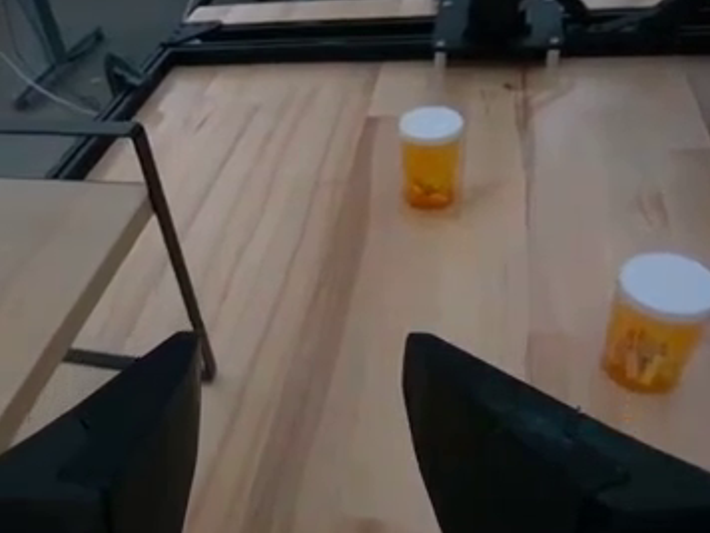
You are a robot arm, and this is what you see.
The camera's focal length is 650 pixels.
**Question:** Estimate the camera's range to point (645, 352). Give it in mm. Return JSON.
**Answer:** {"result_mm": 359}

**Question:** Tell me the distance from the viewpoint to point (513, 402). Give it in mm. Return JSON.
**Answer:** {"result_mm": 83}

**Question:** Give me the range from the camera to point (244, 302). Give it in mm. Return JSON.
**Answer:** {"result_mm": 446}

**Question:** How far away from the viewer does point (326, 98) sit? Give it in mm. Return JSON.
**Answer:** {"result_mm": 661}

